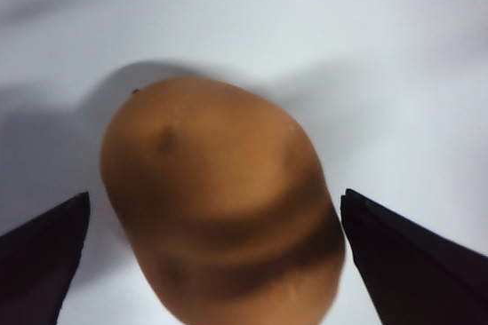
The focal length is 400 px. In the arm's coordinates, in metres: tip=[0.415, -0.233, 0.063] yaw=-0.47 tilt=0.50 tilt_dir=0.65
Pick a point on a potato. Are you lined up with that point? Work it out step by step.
Potato: pixel (220, 208)
Going straight down, the gripper lands at: (217, 204)
Error right in the image ≈ -0.004 m
Error up in the image ≈ 0.000 m
Image right, in the arm's axes = (cos(yaw), sin(yaw)) = (cos(-0.47), sin(-0.47)) = (0.892, -0.453)
Image up, in the arm's axes = (-sin(yaw), cos(yaw)) = (0.453, 0.892)
Move = error right * image right + error up * image up = -0.004 * (0.892, -0.453) + 0.000 * (0.453, 0.892) = (-0.004, 0.002) m
Goal = tip + move = (0.415, -0.233) + (-0.004, 0.002) = (0.411, -0.231) m
Length of the move = sqrt((-0.004)^2 + 0.002^2) = 0.004 m
Lined up (within 0.02 m)? 0.004 < 0.02, so yes
